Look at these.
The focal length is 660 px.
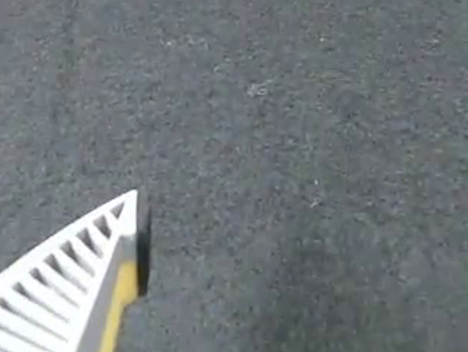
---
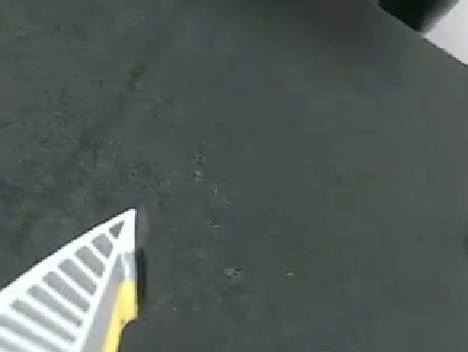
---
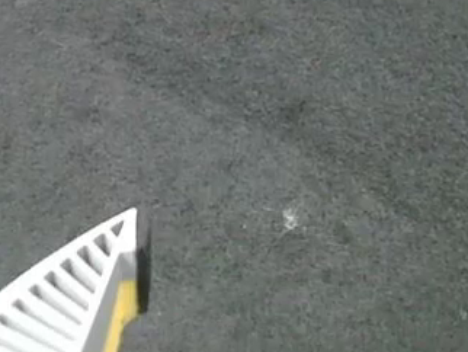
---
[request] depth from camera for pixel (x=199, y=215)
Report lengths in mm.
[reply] In camera coordinates, pixel (x=199, y=215) has a depth of 189 millimeters.
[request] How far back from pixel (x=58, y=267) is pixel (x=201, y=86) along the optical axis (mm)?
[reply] Seen from the camera, pixel (x=201, y=86) lies further off than pixel (x=58, y=267) by about 103 millimeters.
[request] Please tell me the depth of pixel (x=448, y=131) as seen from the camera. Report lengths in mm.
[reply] The image puts pixel (x=448, y=131) at a depth of 210 millimeters.
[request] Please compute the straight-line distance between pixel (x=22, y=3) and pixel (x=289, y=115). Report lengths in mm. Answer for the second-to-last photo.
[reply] The straight-line distance between pixel (x=22, y=3) and pixel (x=289, y=115) is 127 millimeters.
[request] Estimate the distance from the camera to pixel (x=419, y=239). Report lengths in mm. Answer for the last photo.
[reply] The camera depth at pixel (x=419, y=239) is 190 millimeters.
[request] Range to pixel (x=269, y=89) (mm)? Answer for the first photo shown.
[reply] Looking through the camera, pixel (x=269, y=89) is about 199 millimeters away.
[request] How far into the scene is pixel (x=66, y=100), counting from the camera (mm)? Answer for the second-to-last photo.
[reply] Along the camera's viewing axis, pixel (x=66, y=100) is 245 millimeters out.
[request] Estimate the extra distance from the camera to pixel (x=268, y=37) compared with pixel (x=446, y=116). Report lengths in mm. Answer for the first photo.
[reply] Pixel (x=268, y=37) is more remote from the camera than pixel (x=446, y=116) by 37 millimeters.
